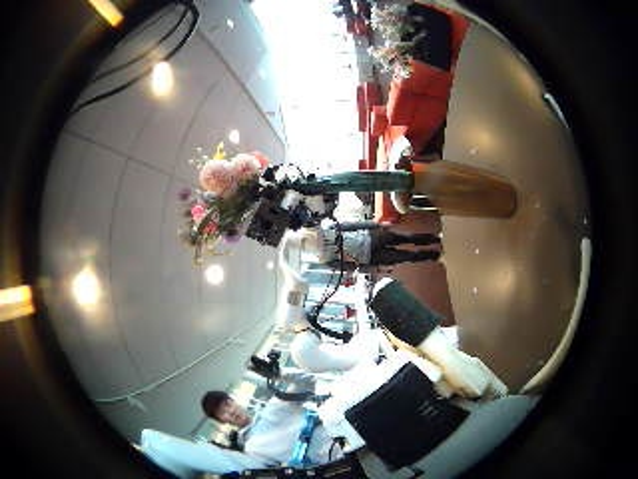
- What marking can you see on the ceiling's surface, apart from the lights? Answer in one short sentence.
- Thin lines divide the pale ceiling into panels.
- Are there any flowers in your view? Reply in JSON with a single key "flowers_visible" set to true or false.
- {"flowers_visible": true}
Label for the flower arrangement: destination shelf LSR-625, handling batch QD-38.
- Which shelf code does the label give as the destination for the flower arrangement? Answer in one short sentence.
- The destination shelf is LSR-625.
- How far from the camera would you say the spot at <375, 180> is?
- 224 mm.
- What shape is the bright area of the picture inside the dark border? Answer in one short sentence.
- It is roughly circular.
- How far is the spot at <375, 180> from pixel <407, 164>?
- Just about 66 mm.
